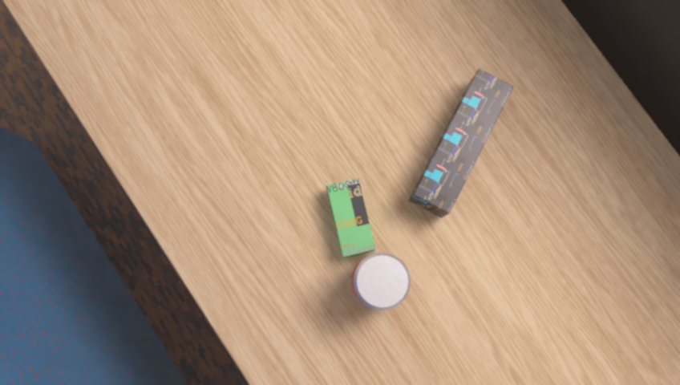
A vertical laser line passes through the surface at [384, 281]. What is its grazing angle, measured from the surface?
Around 90 deg
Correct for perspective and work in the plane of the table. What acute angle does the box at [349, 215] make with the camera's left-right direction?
Around 77 deg
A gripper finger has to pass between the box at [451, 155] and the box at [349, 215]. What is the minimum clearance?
Around 6.7 centimetres
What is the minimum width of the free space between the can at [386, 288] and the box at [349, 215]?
Around 0.6 centimetres
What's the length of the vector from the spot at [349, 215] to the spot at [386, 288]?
Around 13.3 centimetres
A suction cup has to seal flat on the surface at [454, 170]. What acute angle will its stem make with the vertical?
Around 0 deg
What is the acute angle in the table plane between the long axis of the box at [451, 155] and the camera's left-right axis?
Around 62 deg
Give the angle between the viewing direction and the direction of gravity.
Around 8 deg
